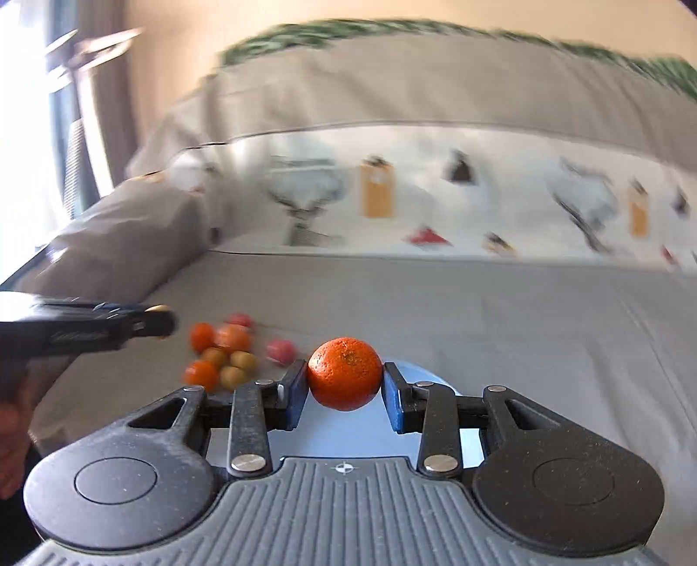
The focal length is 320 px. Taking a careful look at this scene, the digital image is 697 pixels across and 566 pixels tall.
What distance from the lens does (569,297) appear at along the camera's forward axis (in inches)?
16.04

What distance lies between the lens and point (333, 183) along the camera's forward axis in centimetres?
64.7

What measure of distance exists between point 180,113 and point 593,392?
0.952 m

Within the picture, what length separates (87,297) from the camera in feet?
1.132

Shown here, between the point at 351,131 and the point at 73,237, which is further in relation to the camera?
the point at 351,131

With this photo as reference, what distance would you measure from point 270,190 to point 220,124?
0.686 ft

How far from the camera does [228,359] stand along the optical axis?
356mm

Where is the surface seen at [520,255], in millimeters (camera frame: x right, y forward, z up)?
(312, 519, 65)

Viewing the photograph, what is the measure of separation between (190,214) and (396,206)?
1.291 ft

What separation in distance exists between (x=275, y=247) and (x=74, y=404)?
0.459 m

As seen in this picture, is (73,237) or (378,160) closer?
(73,237)

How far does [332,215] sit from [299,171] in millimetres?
118

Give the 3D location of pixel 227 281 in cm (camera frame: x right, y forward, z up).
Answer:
(-20.1, 53.5, 1.9)

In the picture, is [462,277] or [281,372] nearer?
[281,372]

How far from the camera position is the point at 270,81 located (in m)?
0.598

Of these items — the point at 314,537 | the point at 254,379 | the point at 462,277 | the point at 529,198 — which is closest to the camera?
the point at 314,537

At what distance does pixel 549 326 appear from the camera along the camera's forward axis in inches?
14.33

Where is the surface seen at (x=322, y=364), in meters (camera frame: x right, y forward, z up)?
(-0.009, 0.132, -0.029)

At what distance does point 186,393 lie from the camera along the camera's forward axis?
84 mm

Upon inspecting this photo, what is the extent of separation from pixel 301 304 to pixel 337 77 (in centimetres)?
47.7

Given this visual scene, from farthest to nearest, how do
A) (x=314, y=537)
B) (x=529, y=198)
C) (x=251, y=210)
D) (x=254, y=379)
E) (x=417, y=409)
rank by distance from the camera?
(x=251, y=210) → (x=529, y=198) → (x=254, y=379) → (x=417, y=409) → (x=314, y=537)

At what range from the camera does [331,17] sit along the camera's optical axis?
2.007ft

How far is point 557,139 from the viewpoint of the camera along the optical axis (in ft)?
1.662
